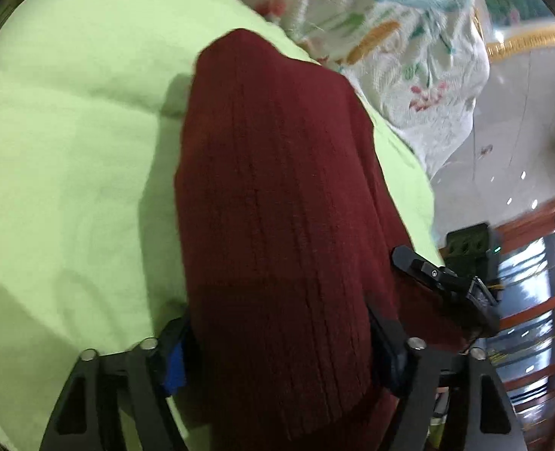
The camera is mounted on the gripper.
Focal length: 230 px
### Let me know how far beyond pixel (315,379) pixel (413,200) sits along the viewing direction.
14.5 inches.

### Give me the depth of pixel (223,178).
3.4 inches.

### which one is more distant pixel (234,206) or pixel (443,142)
Pixel (443,142).

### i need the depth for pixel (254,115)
3.5 inches.

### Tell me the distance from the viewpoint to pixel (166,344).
2.7 inches.

